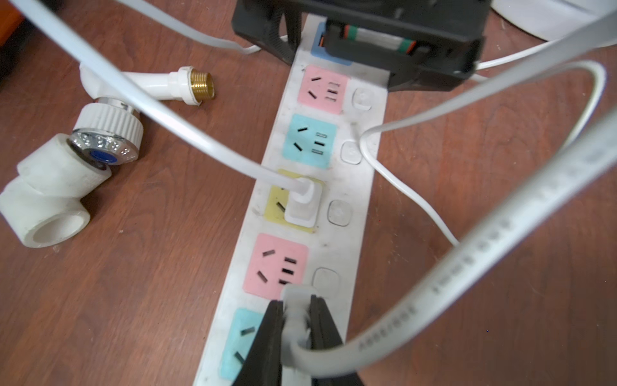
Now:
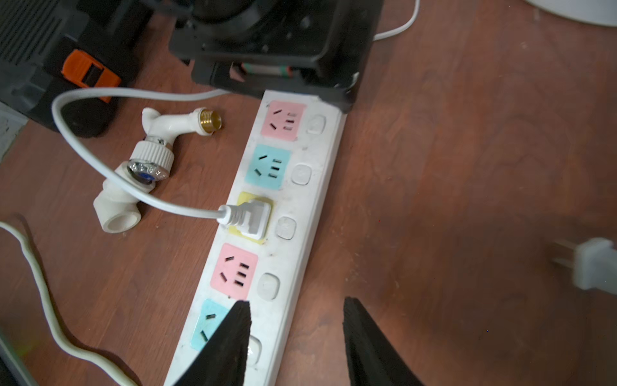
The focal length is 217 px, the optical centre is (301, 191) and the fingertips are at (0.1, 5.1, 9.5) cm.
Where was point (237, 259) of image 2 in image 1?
[279, 252]
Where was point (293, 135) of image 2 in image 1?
[338, 107]
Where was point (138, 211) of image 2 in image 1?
[86, 210]
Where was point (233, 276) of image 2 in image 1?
[277, 274]
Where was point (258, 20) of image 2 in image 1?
out of view
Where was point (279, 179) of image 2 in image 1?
[326, 156]
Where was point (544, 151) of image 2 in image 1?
[524, 133]
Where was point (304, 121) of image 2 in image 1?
[349, 94]
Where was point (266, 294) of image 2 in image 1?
[325, 292]
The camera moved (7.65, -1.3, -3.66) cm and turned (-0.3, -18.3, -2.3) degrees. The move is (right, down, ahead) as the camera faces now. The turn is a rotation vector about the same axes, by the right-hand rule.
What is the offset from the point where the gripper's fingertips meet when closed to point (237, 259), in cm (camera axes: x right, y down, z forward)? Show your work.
Match in image 1: (279, 252)
Lens distortion: small
With the camera's turn undone = (279, 252) rotated by (0.3, 18.3, 2.3) degrees = (347, 252)
Shift in x = 347 − 237 = 110 px
Pixels from centre = 347 − 301 = 46 px
Depth = (focal length × move right − pixels from centre × move ahead) ÷ shift = (217 × 7.65 − 46 × (-3.66)) ÷ 110 = (1660.05 − (-168.36)) ÷ 110 = 1828.41 ÷ 110 = 16.6 cm
Right of the camera ≈ -4.9 cm
Down from the camera ≈ 4.8 cm
From the fingertips = (right, down, depth) − fingertips = (-4.9, 4.8, 16.6) − (0.1, 5.1, 9.5) = (-5.0, -0.3, 7.1) cm
Is that point where the fingertips would close? no
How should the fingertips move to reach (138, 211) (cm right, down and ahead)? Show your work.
Match in image 1: (86, 210)
Lens distortion: small
With the camera's turn undone = (86, 210) rotated by (0.3, 18.3, 2.3) degrees = (193, 199)
Shift in x = 193 − 138 = 55 px
Pixels from centre = 193 − 301 = -108 px
Depth = (focal length × move right − pixels from centre × move ahead) ÷ shift = (217 × 7.65 − (-108) × (-3.66)) ÷ 55 = (1660.05 − 395.28) ÷ 55 = 1264.77 ÷ 55 = 23.0 cm
Right of the camera = (x − centre x) × depth ÷ focal length = (138 − 301) × 23.0 ÷ 217 = -17.3 cm
Down from the camera = (y − centre y) × depth ÷ focal length = (211 − 191) × 23.0 ÷ 217 = 2.1 cm
From the fingertips = (right, down, depth) − fingertips = (-17.3, 2.1, 23.0) − (0.1, 5.1, 9.5) = (-17.4, -3.0, 13.5) cm
Is that point where the fingertips would close? no
